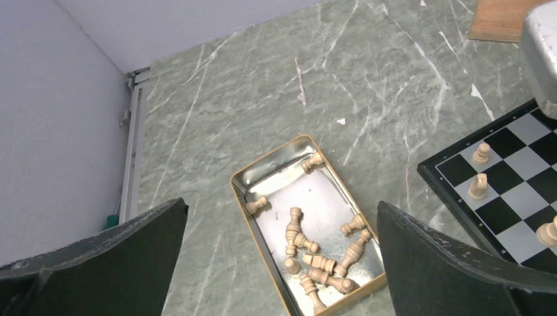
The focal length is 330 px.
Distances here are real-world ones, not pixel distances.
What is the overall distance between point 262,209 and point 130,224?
0.324 metres

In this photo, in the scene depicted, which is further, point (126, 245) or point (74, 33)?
point (74, 33)

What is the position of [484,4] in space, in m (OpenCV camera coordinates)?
(0.301, -0.222, 0.467)

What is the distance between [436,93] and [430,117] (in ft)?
0.133

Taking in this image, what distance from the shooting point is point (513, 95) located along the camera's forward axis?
40.2 cm

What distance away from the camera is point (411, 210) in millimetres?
372

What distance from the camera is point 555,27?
0.383ft

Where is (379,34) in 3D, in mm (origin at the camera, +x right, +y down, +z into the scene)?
(160, -194, 519)

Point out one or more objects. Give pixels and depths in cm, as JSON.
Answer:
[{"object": "gold tin", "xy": [240, 194], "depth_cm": 42.4}]

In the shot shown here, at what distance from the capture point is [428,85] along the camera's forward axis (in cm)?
44.6

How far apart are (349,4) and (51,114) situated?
1.633 ft

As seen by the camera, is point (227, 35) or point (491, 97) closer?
point (491, 97)

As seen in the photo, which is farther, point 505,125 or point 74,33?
point 74,33

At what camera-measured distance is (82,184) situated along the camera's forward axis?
19.49 inches

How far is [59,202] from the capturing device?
445mm

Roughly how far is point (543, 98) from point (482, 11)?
0.430m

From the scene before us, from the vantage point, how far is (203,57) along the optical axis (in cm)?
62.1

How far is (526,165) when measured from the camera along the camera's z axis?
13.43 inches
